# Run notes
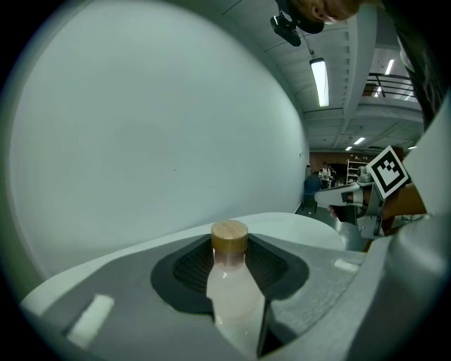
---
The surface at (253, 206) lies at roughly 756 mm from the camera.
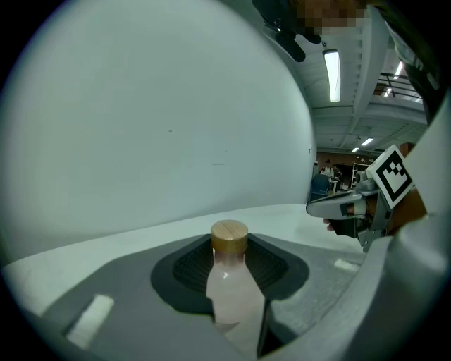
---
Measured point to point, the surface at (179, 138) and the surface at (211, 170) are 141 mm apart.
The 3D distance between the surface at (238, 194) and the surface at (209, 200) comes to 141 mm.
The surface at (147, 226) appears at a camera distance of 227 mm.
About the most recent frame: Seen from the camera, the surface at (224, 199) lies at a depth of 399 mm.
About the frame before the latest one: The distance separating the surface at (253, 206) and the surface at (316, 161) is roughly 5552 mm.
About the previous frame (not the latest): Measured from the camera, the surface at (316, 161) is 4246 mm away.
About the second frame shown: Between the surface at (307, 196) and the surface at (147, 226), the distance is 2898 mm.
